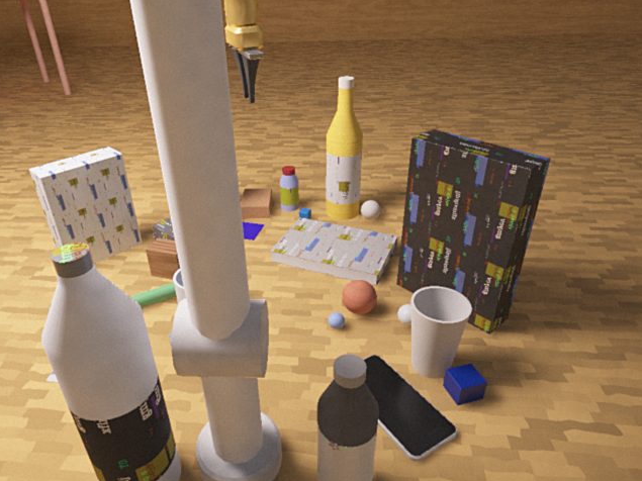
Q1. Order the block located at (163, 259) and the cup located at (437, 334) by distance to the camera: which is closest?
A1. cup

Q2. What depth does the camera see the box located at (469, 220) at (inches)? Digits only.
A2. 27.5

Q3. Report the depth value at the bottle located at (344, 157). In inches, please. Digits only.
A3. 38.9

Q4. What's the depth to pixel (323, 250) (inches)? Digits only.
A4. 35.9

